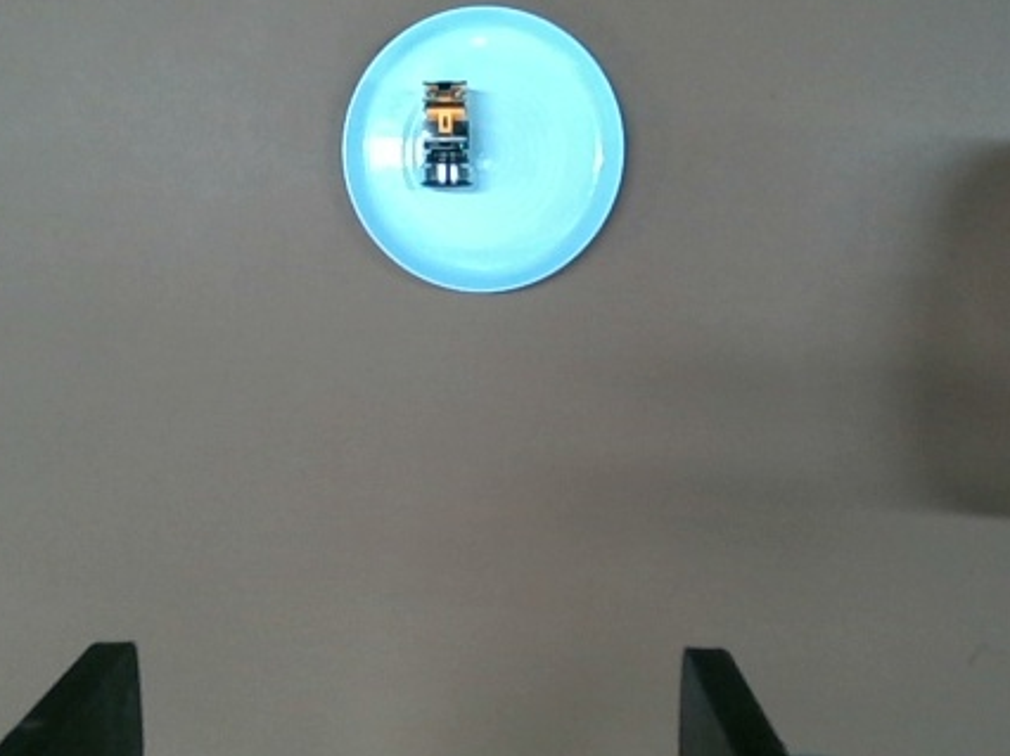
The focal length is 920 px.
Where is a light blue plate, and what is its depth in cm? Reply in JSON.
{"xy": [546, 122], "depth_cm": 60.9}
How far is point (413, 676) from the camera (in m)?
0.675
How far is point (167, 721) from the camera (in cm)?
68.9
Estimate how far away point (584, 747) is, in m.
0.677
